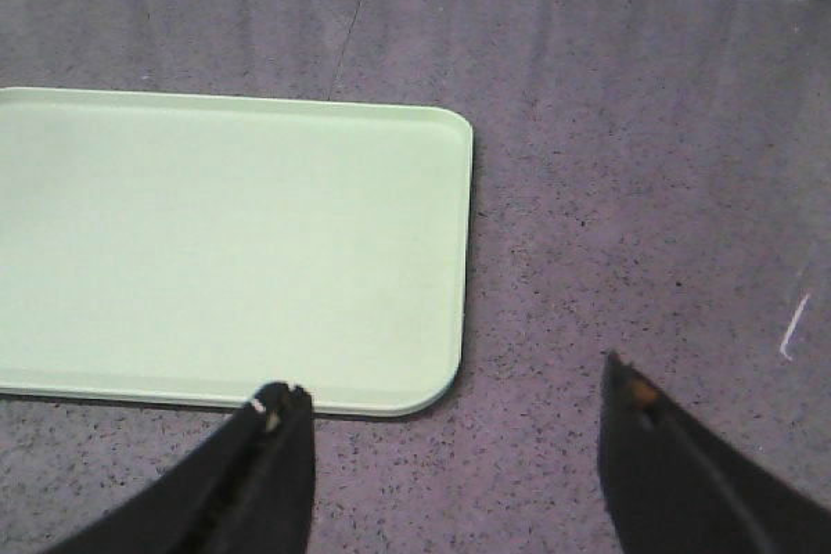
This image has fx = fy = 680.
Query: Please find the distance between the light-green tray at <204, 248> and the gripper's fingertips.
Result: 32.4 centimeters
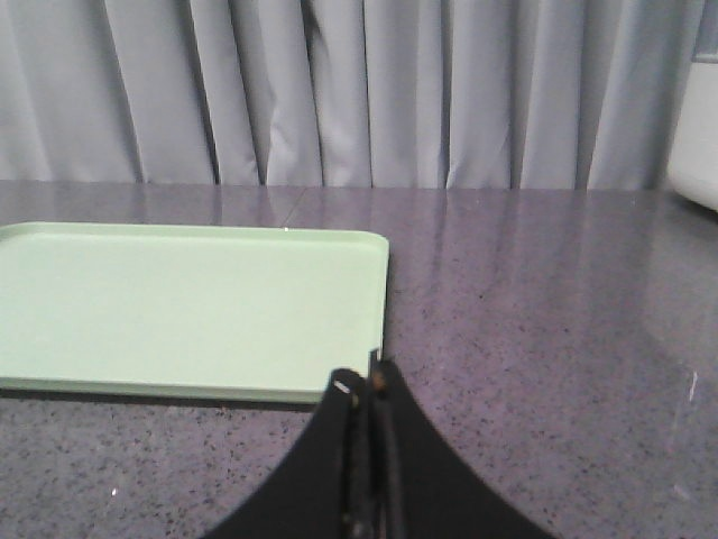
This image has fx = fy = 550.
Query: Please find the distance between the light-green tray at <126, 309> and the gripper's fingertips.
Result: 32.4 centimeters
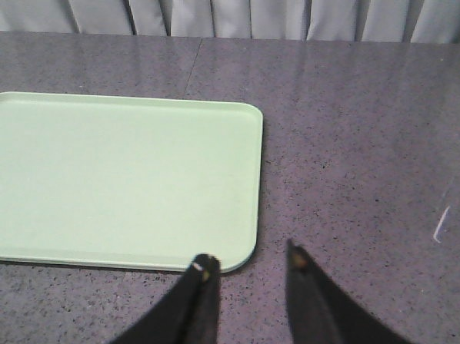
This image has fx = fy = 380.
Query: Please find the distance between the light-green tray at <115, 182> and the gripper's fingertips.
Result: 32.2 centimeters
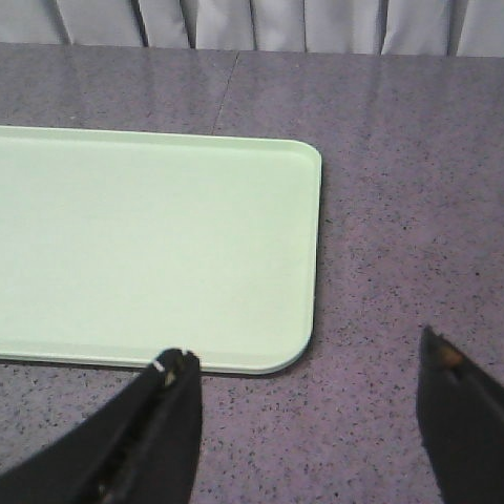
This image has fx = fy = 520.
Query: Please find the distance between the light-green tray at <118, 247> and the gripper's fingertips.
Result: 32.4 centimeters
